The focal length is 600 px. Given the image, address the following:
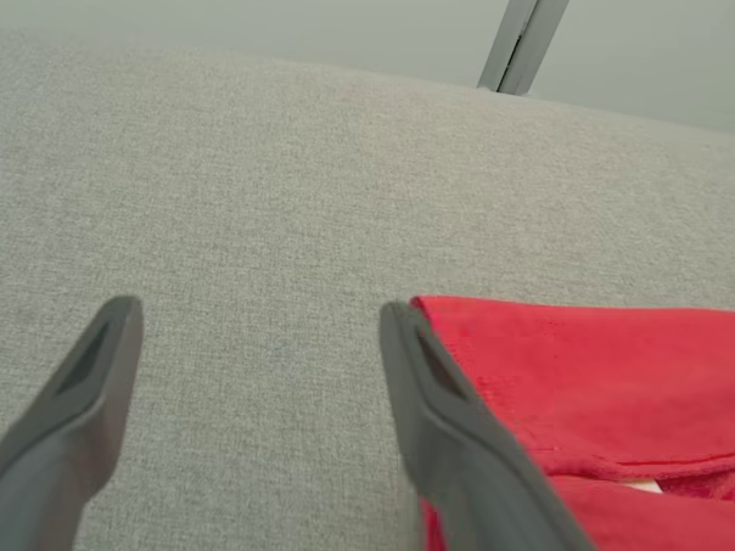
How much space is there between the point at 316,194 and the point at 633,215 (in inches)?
7.18

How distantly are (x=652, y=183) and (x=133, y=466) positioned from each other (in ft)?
1.19

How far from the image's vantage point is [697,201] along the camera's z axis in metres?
0.41

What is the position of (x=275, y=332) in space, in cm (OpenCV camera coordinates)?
(-3.6, 2.3, 23.5)

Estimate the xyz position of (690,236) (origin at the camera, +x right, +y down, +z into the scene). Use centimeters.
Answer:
(17.5, -2.1, 36.7)

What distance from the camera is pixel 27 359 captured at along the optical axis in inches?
7.68

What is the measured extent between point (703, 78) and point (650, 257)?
2.326 feet

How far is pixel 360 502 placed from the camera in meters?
0.20

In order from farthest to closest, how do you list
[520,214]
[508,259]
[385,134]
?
[385,134] > [520,214] > [508,259]

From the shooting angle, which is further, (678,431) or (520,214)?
(520,214)

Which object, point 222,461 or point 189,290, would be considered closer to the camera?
point 222,461

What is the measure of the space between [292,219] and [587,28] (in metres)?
0.72

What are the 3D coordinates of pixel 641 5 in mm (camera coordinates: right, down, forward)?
(349, -350, 850)

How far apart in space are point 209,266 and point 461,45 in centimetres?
70.4

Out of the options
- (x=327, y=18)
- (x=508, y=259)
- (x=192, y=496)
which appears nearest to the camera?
(x=192, y=496)

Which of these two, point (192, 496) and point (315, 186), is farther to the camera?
point (315, 186)

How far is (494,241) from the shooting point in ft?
1.04

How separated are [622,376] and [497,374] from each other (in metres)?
0.05

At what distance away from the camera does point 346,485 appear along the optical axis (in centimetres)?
20.0

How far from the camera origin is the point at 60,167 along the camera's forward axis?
27.9 cm

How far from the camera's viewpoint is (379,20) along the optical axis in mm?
815

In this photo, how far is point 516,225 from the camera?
0.33 meters

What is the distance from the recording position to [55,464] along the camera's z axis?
69mm
